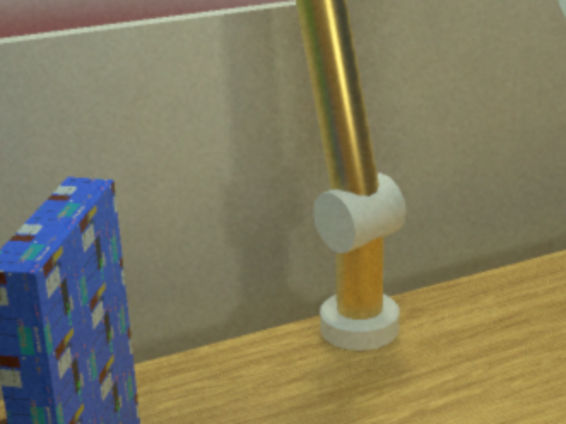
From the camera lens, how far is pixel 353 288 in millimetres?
1375

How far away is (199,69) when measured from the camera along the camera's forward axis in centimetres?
147.3

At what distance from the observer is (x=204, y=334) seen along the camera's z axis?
1643 millimetres

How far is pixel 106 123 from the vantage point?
145.2 cm

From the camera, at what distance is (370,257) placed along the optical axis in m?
1.356

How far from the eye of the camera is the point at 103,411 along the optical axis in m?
1.158

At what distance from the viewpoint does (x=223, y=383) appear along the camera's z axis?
52.81 inches

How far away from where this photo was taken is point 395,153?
1.653 m

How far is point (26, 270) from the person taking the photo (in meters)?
0.978
